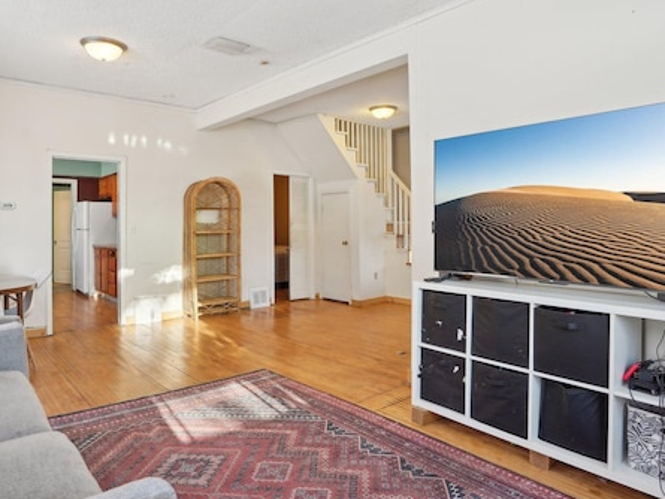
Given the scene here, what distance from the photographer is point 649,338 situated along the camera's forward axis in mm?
2332

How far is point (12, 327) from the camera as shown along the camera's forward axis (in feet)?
7.71

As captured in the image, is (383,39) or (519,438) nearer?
(519,438)

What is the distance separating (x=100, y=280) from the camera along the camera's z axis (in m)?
7.50

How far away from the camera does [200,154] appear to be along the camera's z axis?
20.0ft

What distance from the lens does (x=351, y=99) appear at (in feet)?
18.0

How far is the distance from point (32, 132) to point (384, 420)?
455cm

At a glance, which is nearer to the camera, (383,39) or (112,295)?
(383,39)

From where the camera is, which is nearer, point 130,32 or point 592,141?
point 592,141

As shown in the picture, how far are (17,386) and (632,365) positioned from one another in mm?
2761

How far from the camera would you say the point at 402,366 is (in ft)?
13.1

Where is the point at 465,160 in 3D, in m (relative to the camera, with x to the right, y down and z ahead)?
(0.79, -0.54, 2.86)

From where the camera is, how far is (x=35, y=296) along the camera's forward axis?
4.85m

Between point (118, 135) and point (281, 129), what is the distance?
2.39m

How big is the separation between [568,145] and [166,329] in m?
4.44

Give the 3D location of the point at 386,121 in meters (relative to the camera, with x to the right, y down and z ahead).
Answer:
(0.77, -1.88, 6.90)

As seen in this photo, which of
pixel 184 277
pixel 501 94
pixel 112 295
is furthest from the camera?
pixel 112 295

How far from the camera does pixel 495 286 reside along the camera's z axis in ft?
8.85

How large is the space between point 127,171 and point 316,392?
3.67m

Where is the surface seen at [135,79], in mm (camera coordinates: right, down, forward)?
(-2060, -1769, 4678)

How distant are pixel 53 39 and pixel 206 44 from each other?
1.24 meters

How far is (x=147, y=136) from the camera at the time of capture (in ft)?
18.2

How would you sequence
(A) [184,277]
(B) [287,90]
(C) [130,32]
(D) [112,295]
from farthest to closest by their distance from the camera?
(D) [112,295] > (A) [184,277] > (B) [287,90] > (C) [130,32]
